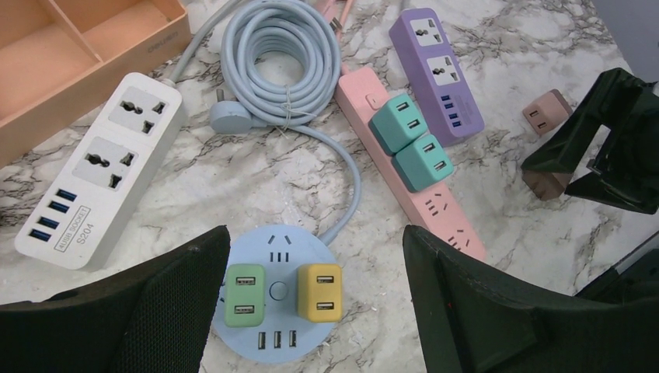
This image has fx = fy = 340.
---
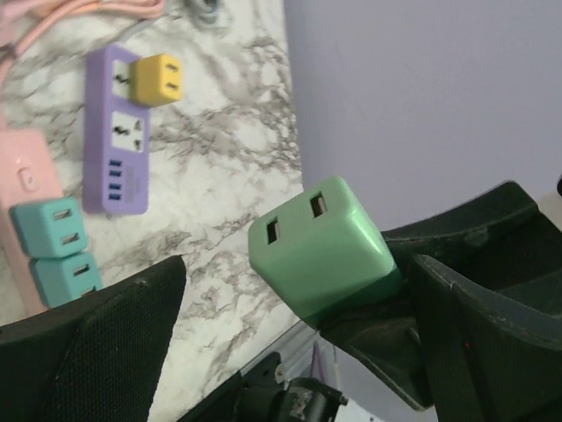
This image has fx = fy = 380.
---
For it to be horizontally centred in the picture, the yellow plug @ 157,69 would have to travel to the right.
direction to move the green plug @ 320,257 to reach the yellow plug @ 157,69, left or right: left
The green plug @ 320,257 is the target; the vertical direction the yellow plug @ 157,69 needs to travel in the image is down.
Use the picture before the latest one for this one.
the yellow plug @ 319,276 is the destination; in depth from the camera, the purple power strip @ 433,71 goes closer
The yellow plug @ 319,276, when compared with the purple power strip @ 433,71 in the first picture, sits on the left.
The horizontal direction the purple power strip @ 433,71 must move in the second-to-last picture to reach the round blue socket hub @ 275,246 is left.
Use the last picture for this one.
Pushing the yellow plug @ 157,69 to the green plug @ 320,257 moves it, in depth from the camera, closer
